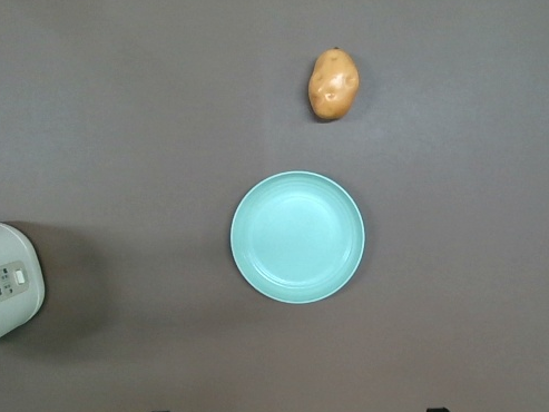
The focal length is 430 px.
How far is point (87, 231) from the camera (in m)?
0.638
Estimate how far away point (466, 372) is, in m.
0.725
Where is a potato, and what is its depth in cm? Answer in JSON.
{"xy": [334, 76], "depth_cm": 56.6}
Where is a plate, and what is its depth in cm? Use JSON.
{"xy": [297, 235], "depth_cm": 65.2}
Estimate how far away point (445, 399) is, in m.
0.732
